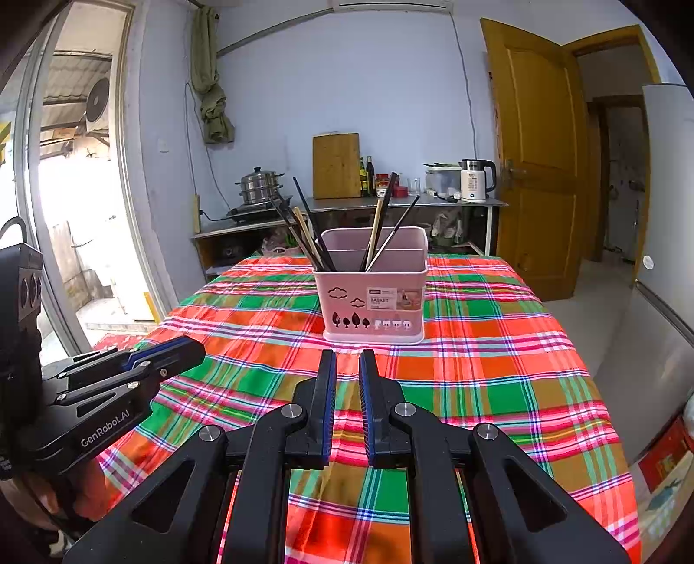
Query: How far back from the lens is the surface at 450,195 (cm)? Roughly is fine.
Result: 144cm
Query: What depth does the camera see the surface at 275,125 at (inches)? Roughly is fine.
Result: 61in
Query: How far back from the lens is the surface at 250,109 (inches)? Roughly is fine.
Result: 59in
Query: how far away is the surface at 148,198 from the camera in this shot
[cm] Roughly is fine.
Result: 105cm
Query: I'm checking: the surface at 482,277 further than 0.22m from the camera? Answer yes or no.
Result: yes
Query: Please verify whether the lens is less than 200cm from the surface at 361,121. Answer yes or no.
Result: yes
